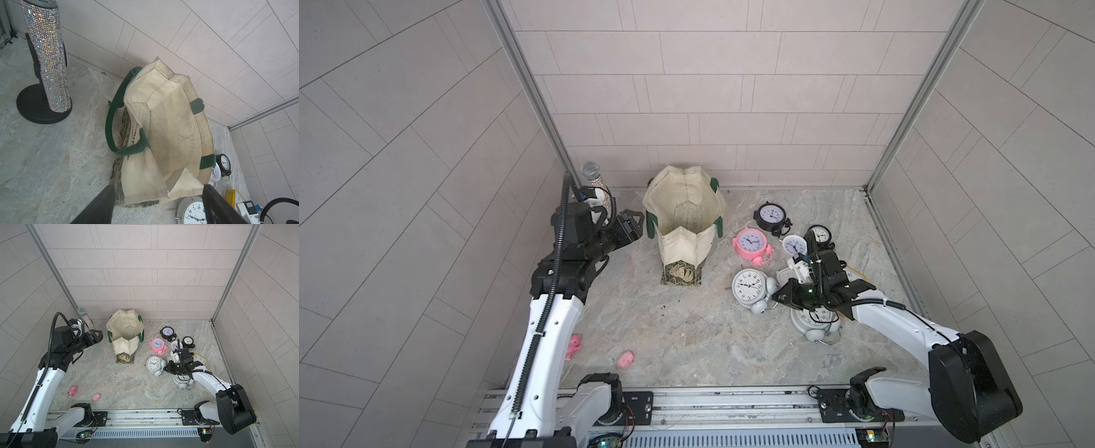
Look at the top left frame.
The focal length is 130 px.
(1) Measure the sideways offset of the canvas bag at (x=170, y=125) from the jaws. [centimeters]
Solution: Right 3.2cm.
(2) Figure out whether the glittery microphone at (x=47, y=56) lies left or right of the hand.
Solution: Left.
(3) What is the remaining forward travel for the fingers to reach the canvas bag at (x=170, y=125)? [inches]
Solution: About 12.0in.
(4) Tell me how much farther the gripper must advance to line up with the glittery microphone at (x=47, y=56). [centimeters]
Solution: About 14.6cm.
